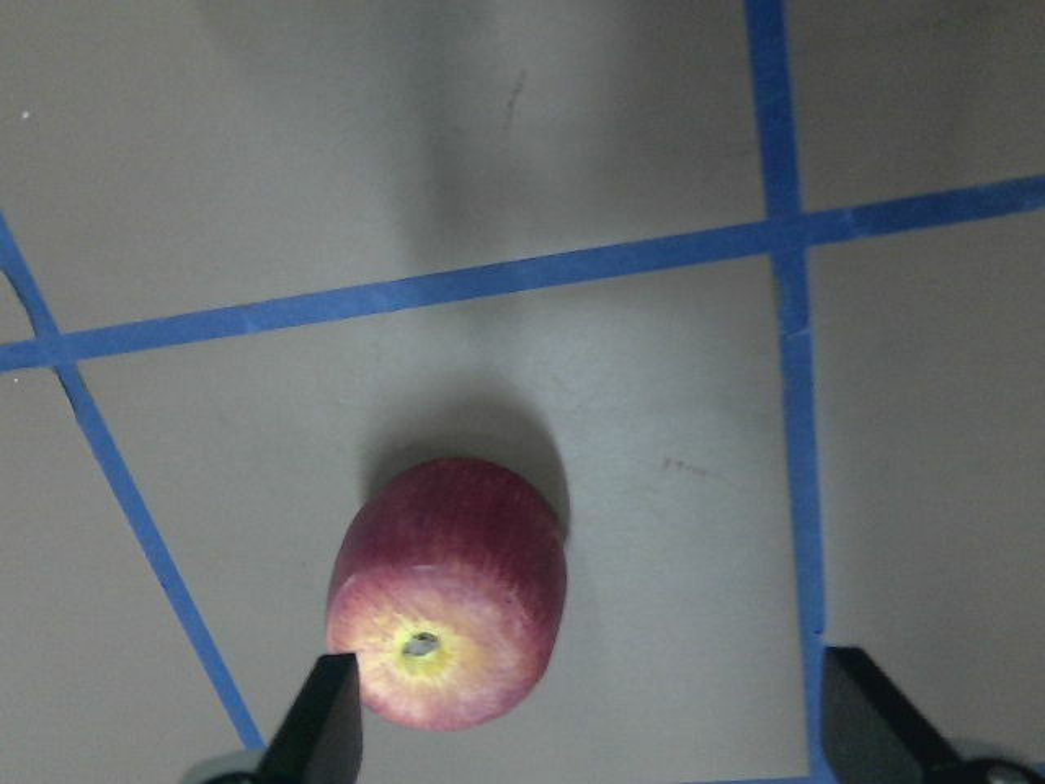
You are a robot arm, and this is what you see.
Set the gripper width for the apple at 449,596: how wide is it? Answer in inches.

2.7 in

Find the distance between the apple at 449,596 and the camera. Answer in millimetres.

207 mm

